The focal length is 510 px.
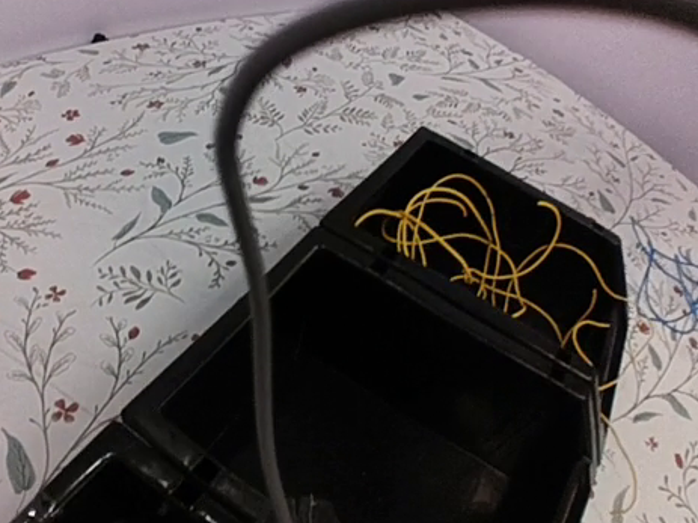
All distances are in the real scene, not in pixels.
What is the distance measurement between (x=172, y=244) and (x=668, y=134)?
65.4cm

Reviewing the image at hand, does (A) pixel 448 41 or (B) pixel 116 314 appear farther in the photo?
(A) pixel 448 41

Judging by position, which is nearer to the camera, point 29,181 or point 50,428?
point 50,428

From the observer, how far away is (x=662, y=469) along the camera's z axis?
26.7cm

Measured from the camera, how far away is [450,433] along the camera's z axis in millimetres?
249

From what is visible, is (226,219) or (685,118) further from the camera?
(685,118)

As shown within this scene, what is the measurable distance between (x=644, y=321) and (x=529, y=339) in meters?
0.212

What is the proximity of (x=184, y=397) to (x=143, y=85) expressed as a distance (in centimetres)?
35.8

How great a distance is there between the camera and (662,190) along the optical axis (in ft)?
1.674

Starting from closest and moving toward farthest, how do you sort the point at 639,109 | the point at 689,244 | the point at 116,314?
the point at 116,314, the point at 689,244, the point at 639,109

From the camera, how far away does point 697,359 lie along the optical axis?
1.115 feet

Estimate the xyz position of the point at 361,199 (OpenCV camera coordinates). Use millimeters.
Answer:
(6, -30, 246)

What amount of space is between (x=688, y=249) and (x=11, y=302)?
1.860ft

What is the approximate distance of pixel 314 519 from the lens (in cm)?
8.2

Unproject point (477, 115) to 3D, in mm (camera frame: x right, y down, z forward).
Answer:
(135, -150, 510)

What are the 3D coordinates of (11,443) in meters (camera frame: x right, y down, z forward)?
(-0.159, 0.088, 0.197)

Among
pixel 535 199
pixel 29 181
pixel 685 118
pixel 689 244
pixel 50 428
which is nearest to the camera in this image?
pixel 50 428

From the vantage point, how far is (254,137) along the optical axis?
15.66 inches

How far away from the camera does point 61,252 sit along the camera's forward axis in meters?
0.280

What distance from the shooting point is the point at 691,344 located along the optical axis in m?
0.349

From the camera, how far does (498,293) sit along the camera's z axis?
12.27 inches

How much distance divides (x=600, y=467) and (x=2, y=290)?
0.364 metres

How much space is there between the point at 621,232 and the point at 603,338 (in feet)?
0.653
